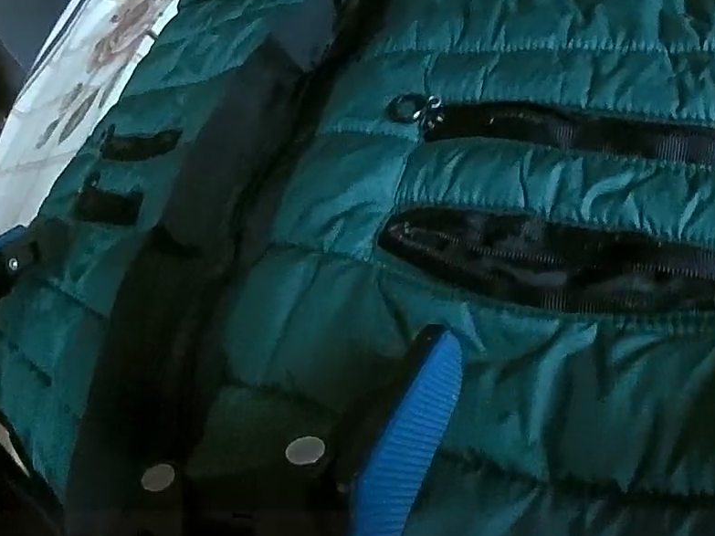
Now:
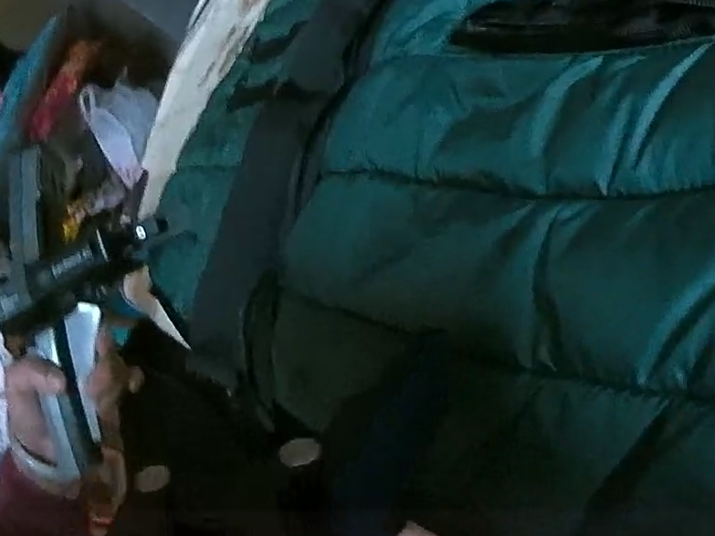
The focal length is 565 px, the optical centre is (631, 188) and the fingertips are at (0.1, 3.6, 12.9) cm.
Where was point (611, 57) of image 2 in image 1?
[607, 329]
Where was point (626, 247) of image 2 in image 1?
out of view
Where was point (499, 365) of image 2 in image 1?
out of view
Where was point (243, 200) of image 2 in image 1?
[116, 372]
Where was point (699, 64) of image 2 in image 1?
out of view
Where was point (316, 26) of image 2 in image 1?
[200, 159]
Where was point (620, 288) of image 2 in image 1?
out of view
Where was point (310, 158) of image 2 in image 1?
[204, 349]
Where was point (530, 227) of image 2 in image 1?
[541, 519]
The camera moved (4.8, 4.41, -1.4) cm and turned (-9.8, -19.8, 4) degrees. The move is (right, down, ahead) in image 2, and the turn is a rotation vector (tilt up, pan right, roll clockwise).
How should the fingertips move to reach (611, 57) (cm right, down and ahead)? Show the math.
In image 1: (607, 329)
Lens distortion: small
Without the rotation = (607, 329) rotated by (9.8, 19.8, -4) degrees = (813, 227)
Shift in x = 813 - 611 = 202 px
Pixels from centre = 813 - 631 = 182 px
Depth = (focal length * move right - pixels from centre * move ahead) / shift = (565 * 4.8 - 182 * (-1.4)) / 202 = (2712 - (-254.8)) / 202 = 2966.8 / 202 = 14.7 cm
Right of the camera = (x - centre x) * depth / focal length = (611 - 631) * 14.7 / 565 = -0.5 cm
Down from the camera = (y - centre y) * depth / focal length = (57 - 188) * 14.7 / 565 = -3.4 cm
Offset = (right, down, depth) - fingertips = (-0.5, -3.4, 14.7) - (0.1, 3.6, 12.9) = (-0.6, -7.0, 1.8) cm
Is that point where the fingertips would close? no
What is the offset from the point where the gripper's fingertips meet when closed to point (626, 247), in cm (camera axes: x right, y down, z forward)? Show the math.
In image 1: out of view, so can't triangulate
Depth: about 11.5 cm
Right of the camera = (x - centre x) * depth / focal length = (626 - 631) * 11.5 / 565 = -0.1 cm
Down from the camera = (y - centre y) * depth / focal length = (247 - 188) * 11.5 / 565 = 1.2 cm
Offset = (right, down, depth) - fingertips = (-0.1, 1.2, 11.5) - (0.1, 3.6, 12.9) = (-0.2, -2.4, -1.4) cm
Is that point where the fingertips would close? no
